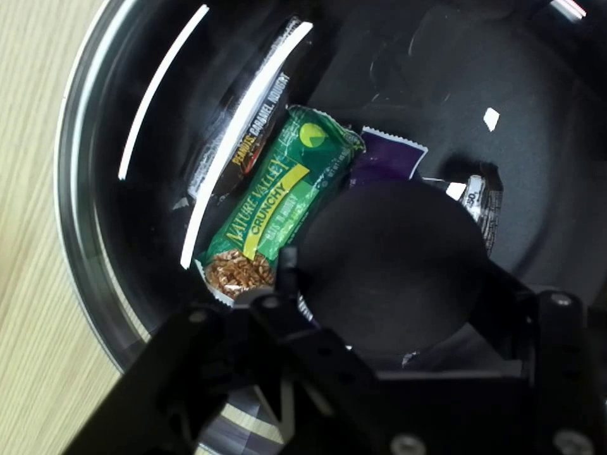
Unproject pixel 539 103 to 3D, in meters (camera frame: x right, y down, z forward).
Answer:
(0.127, -0.067, 0.252)

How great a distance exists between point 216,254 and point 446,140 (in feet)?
0.50

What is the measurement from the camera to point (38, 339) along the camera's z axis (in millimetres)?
357

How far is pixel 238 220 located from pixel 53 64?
0.16 meters

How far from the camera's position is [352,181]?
261mm

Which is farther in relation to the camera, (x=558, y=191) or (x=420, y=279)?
(x=558, y=191)

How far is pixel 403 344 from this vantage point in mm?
144

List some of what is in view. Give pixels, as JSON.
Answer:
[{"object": "glass lid", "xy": [548, 114]}]

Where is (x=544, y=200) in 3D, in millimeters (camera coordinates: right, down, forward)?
(137, -16, 266)

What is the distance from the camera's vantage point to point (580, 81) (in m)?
0.24

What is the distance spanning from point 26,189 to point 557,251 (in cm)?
34.5

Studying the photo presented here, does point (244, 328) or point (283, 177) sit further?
point (283, 177)

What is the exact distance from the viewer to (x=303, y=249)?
145mm

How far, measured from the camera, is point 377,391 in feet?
0.27

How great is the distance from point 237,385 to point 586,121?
0.751 ft

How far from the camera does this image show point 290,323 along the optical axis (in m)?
0.11

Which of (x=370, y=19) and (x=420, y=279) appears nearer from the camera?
(x=420, y=279)

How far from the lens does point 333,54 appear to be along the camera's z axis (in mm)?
261
